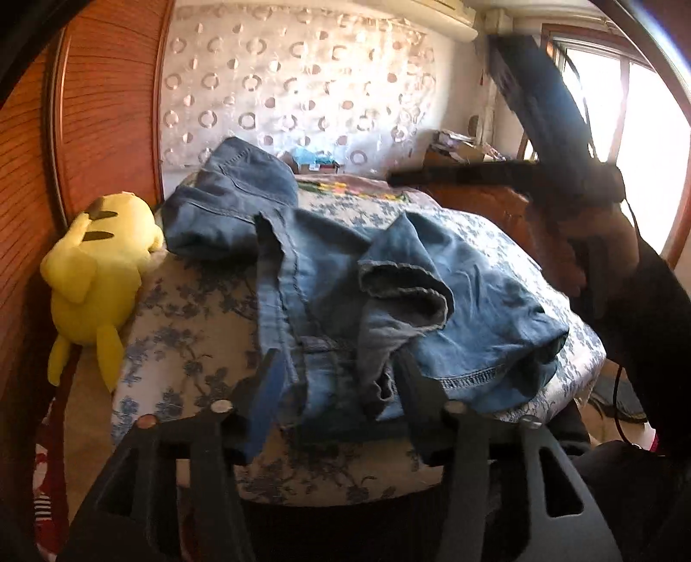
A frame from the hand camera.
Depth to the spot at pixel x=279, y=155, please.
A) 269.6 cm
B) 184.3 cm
B
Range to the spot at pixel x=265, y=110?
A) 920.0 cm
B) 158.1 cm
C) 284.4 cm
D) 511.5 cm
B
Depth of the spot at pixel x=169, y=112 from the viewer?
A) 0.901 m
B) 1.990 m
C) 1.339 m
C
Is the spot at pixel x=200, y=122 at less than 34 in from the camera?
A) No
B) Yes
A
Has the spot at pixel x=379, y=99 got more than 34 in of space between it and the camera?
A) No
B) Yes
B
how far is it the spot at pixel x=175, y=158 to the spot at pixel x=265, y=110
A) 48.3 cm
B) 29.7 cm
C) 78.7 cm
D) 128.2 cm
C
